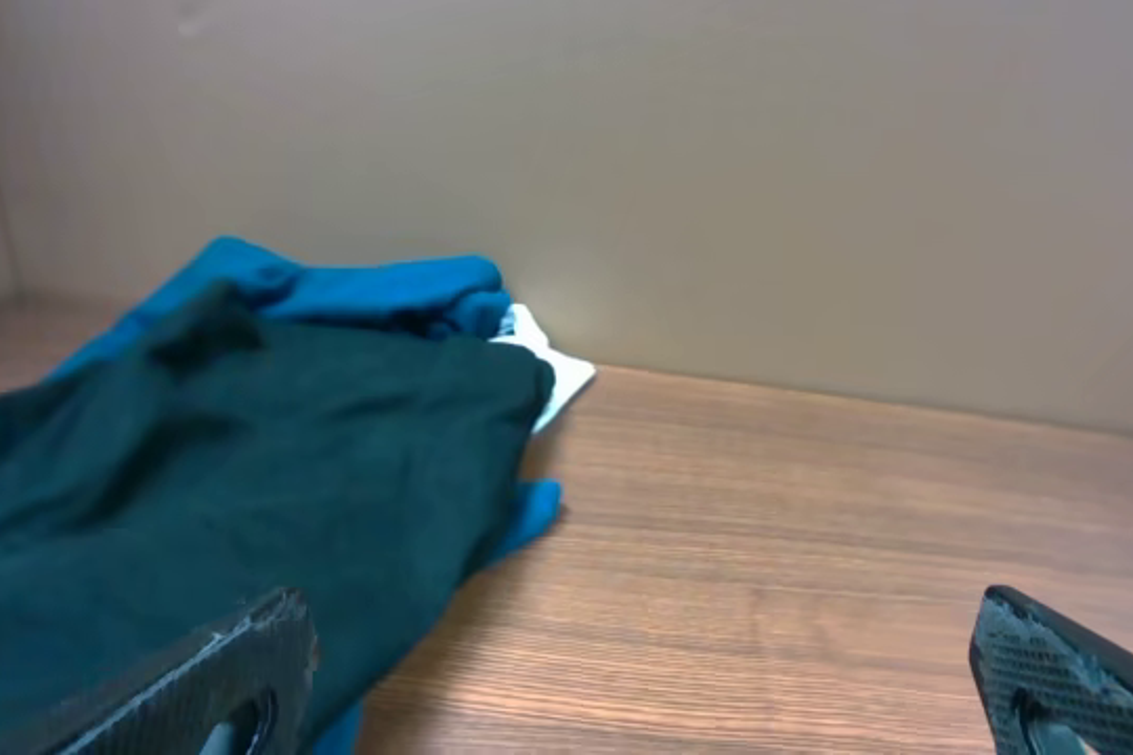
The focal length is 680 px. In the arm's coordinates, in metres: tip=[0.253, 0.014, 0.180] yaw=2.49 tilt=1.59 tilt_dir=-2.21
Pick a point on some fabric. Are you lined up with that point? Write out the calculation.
Fabric: at (267, 454)
Going straight down, the gripper lands: below the image
Gap right in the image ≈ -0.185 m
Gap up in the image ≈ 0.239 m
Image right, in the arm's axes = (cos(yaw), sin(yaw)) = (cos(2.49), sin(2.49)) = (-0.795, 0.606)
Image up, in the arm's axes = (-sin(yaw), cos(yaw)) = (-0.606, -0.795)
Move = gap right * image right + gap up * image up = -0.185 * (-0.795, 0.606) + 0.239 * (-0.606, -0.795) = (0.002, -0.302) m
Target = tip + move = (0.253, 0.014) + (0.002, -0.302) = (0.255, -0.288) m
Length of the move = sqrt(0.002^2 + (-0.302)^2) = 0.302 m
Lined up (within 0.02 m)? 0.302 >= 0.02, so no
